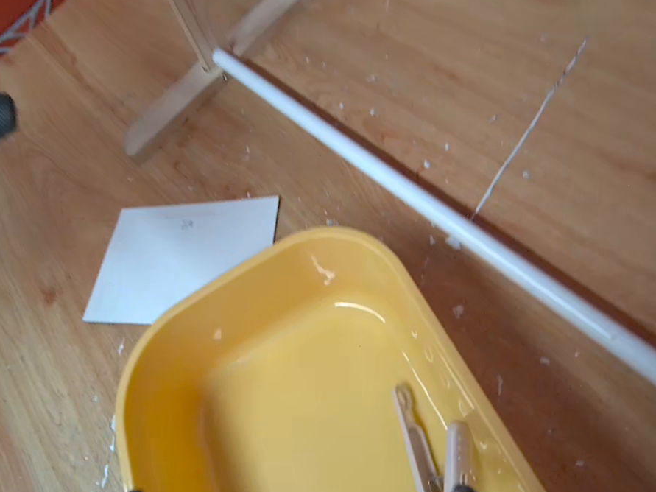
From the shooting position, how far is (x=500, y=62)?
369 millimetres

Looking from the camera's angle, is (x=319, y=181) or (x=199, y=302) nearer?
(x=199, y=302)

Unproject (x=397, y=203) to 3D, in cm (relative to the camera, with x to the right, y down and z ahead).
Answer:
(4.6, -2.8, 34.0)

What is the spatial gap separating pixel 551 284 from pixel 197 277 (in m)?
0.230

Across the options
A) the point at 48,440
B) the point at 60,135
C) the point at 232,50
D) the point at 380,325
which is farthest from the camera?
the point at 60,135

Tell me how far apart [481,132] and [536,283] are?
0.119 metres

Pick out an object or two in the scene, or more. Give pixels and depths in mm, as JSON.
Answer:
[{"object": "loose pin", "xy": [457, 458], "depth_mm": 246}]

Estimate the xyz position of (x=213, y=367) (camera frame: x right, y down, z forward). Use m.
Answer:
(-0.072, 0.070, 0.306)

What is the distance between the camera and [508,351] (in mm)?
280

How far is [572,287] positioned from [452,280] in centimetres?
6.5

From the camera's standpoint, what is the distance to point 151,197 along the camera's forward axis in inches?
15.89

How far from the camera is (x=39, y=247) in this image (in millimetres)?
414

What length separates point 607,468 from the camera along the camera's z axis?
24.6cm

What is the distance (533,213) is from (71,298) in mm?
340

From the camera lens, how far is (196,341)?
288 millimetres

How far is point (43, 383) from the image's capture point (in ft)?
1.155

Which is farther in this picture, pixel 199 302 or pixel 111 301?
pixel 111 301

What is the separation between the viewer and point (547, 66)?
357 millimetres
